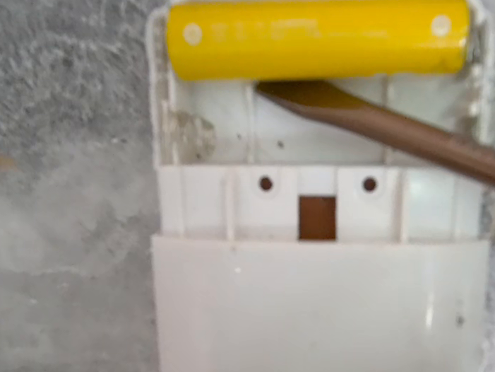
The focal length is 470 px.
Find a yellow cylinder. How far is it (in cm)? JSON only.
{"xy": [299, 37], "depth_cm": 6.7}
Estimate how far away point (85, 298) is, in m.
0.092
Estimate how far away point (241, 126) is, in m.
0.079
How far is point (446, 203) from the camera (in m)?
0.071
